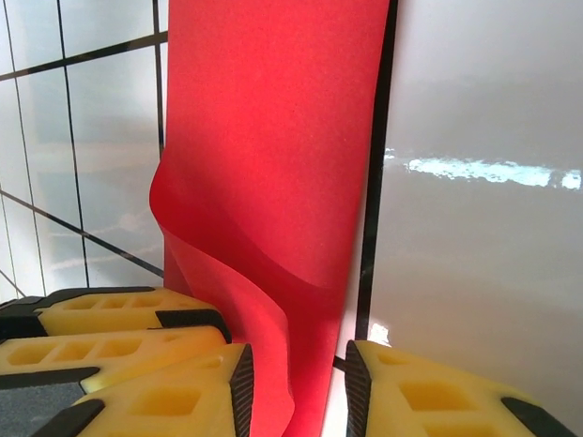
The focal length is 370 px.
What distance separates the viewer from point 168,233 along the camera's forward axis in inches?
5.71

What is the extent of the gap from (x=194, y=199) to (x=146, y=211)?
0.047 meters

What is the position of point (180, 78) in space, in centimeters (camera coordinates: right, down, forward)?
(-3.9, -5.0, 13.2)

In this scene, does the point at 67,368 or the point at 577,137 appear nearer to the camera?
the point at 577,137

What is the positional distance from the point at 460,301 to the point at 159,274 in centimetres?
13.6

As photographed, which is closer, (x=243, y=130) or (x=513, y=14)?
(x=513, y=14)

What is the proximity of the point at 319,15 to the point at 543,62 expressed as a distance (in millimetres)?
51

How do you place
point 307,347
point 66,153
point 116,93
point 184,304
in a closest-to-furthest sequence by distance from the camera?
point 307,347 → point 184,304 → point 116,93 → point 66,153

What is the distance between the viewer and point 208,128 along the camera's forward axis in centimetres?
12.6

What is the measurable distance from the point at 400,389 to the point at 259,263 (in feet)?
0.206

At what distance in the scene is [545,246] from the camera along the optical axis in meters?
0.071

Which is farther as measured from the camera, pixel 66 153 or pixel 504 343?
pixel 66 153

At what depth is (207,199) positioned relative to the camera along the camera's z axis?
13.2 centimetres

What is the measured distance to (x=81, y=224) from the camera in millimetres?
231

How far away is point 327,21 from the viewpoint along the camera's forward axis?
0.091m

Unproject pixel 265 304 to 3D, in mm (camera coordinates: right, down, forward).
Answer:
(-8, 28, 119)

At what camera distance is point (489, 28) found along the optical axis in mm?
72

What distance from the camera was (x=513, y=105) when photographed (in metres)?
0.071

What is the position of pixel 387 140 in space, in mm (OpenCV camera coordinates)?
(23, -19, 89)

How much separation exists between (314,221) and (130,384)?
59 millimetres

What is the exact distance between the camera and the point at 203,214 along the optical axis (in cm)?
13.5

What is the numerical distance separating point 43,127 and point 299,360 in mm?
241

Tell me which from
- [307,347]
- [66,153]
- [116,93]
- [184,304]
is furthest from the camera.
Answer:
[66,153]
